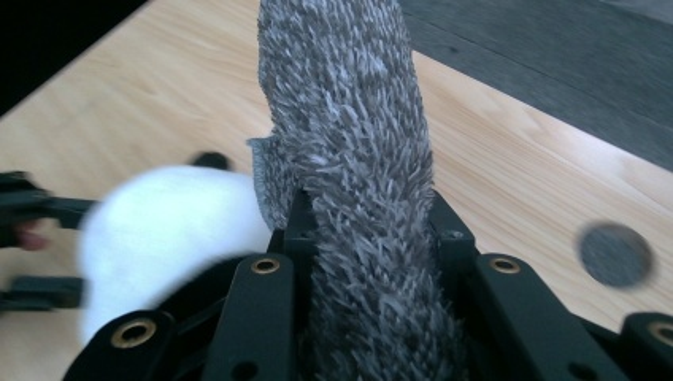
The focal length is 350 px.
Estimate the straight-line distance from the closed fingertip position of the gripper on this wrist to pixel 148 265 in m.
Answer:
0.139

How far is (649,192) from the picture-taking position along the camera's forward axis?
0.847 ft

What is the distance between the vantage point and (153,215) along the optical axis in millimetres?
200

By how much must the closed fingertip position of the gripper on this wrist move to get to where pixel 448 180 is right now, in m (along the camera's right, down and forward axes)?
(0.084, -0.015, 0.171)

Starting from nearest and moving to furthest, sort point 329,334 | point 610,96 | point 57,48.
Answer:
1. point 329,334
2. point 57,48
3. point 610,96

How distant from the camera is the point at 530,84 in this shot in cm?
108.4

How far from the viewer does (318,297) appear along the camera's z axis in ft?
0.252

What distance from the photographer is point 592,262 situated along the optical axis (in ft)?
0.805

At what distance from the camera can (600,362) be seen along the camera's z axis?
0.156 ft

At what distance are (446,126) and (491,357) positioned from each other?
0.266m

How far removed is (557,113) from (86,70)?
1.152 m

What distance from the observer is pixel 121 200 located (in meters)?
0.209

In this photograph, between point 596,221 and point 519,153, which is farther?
point 519,153

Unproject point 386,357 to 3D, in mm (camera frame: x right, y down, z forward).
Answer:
(10, 34, 69)

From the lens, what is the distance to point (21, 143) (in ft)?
1.187

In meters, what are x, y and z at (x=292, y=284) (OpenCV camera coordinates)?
(-0.008, 0.018, 0.067)

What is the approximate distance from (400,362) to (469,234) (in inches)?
1.23

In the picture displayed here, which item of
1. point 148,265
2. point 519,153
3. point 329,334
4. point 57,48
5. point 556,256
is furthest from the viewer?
point 57,48

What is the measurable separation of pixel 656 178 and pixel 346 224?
1.001ft

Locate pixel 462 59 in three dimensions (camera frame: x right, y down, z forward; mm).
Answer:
(429, -441, 1162)

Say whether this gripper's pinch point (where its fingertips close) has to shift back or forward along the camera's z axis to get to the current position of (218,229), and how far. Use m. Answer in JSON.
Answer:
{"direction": "forward", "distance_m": 0.082}

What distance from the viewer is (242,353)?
0.050 m

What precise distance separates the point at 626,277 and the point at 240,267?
0.282 metres

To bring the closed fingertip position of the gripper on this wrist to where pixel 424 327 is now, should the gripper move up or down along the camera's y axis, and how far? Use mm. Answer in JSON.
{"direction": "down", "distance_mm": 22}

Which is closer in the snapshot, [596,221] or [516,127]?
[596,221]
